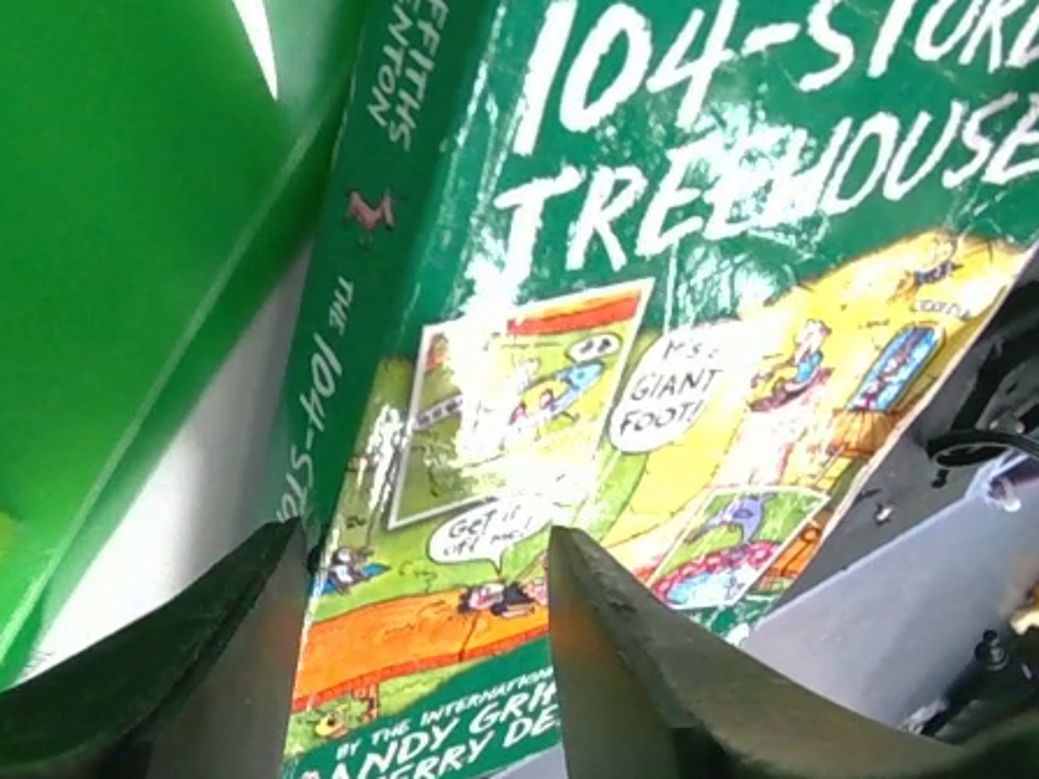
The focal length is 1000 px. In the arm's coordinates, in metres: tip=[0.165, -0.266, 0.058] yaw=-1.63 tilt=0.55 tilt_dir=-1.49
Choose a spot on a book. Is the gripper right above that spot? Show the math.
Book: pixel (749, 84)
Spot straight below the gripper: (400, 515)
Error right in the image: about 0.053 m
Error up in the image: about 0.057 m
Image right, in the arm's axes = (cos(yaw), sin(yaw)) = (cos(-1.63), sin(-1.63)) = (-0.059, -0.998)
Image up, in the arm's axes = (-sin(yaw), cos(yaw)) = (0.998, -0.059)
Move = error right * image right + error up * image up = 0.053 * (-0.059, -0.998) + 0.057 * (0.998, -0.059) = (0.054, -0.056) m
Target = tip + move = (0.165, -0.266) + (0.054, -0.056) = (0.219, -0.322) m
Length of the move = sqrt(0.054^2 + (-0.056)^2) = 0.078 m
Lined up (within 0.02 m)? 0.078 >= 0.02, so no
